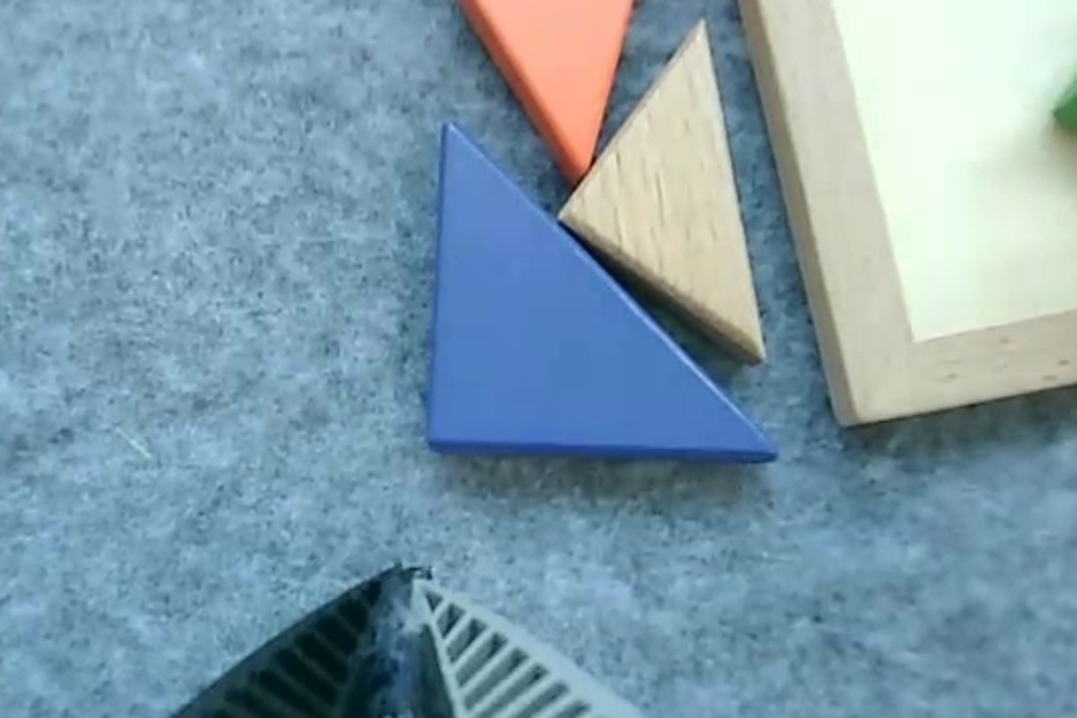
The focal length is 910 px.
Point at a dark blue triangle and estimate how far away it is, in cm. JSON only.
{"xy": [550, 340], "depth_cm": 12.0}
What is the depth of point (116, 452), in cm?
13.5
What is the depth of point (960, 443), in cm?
12.5
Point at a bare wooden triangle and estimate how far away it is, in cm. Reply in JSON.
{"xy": [671, 199], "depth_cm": 12.0}
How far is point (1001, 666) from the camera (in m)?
0.12
